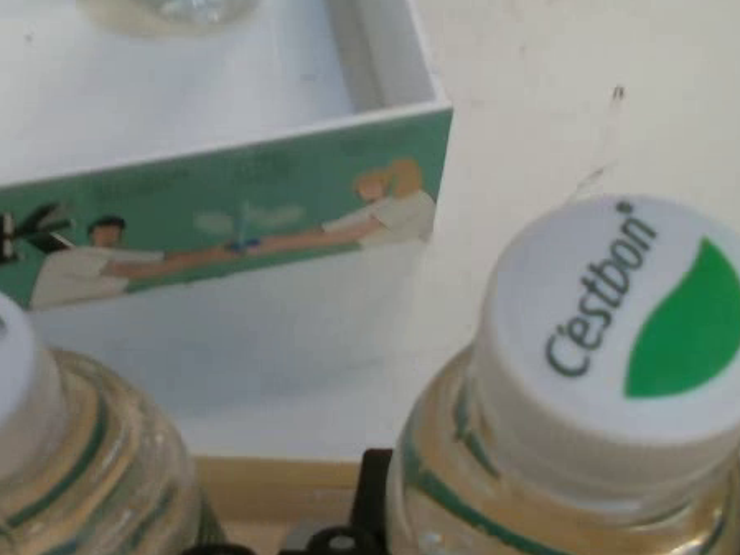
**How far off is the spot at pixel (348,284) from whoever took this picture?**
about 381 mm

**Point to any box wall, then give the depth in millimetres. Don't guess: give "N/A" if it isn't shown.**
(142,242), 351 mm

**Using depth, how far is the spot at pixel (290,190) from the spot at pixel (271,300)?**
about 53 mm

